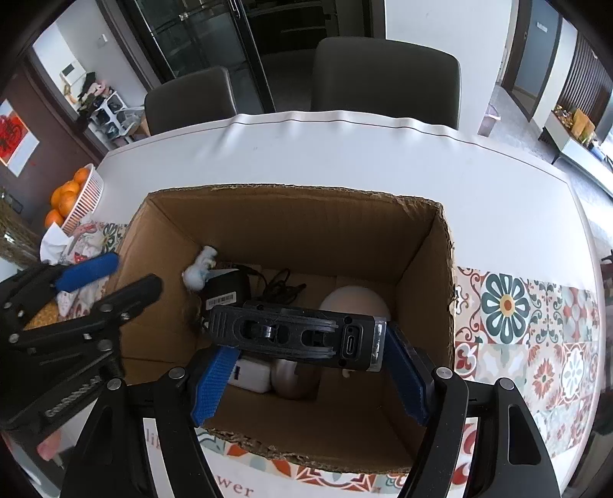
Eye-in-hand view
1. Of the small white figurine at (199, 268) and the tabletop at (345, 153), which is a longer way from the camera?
It's the tabletop.
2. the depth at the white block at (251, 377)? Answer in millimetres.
197 millimetres from the camera.
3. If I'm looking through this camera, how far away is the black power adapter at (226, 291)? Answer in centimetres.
Approximately 22.9 centimetres.
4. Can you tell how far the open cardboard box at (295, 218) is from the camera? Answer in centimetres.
About 16.5 centimetres.
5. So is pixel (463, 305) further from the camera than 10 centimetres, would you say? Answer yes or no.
yes
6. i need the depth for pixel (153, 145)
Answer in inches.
The camera is 19.1 inches from pixel (153, 145).
